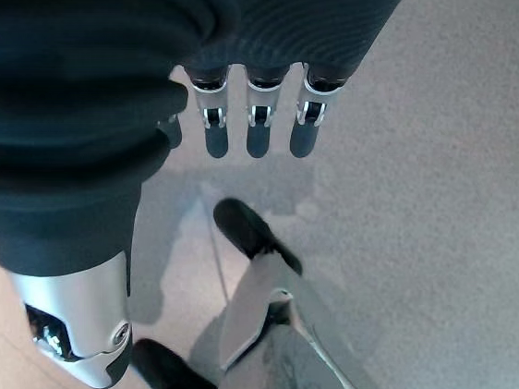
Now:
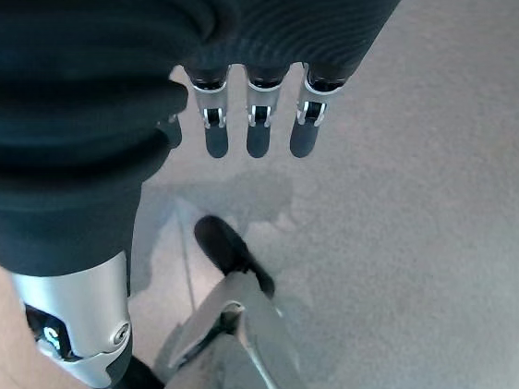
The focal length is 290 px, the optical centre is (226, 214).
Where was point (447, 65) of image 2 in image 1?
[473, 13]
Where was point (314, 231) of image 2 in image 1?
[340, 206]
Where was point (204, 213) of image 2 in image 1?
[222, 196]
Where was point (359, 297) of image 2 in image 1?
[394, 272]
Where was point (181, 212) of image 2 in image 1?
[199, 197]
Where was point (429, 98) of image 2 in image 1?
[457, 51]
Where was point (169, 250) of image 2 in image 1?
[190, 238]
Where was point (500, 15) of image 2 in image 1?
out of view
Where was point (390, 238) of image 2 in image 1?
[424, 207]
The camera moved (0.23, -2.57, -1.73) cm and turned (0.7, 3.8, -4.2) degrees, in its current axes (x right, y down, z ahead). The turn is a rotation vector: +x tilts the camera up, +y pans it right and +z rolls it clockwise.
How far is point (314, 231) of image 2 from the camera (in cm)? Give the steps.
In image 1: (340, 206)
Lens distortion: small
Without the rotation = (340, 206) rotated by (-0.7, -3.8, 4.2) degrees = (318, 217)
Shift in y = 217 − 231 = -14 px
Pixels from centre = 217 − 214 = 3 px
Depth = (focal length × move down − pixels from centre × move ahead) ÷ shift = (290 × (-2.57) − 3 × (-1.73)) ÷ (-14) = (-745.3 − (-5.19)) ÷ (-14) = -740.11 ÷ (-14) = 52.9 cm
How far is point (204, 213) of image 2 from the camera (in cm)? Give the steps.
In image 1: (222, 196)
Lens distortion: small
Without the rotation = (222, 196) rotated by (-0.7, -3.8, 4.2) degrees = (204, 199)
Shift in y = 199 − 213 = -14 px
Pixels from centre = 199 − 214 = -15 px
Depth = (focal length × move down − pixels from centre × move ahead) ÷ shift = (290 × (-2.57) − (-15) × (-1.73)) ÷ (-14) = (-745.3 − 25.95) ÷ (-14) = -771.25 ÷ (-14) = 55.1 cm
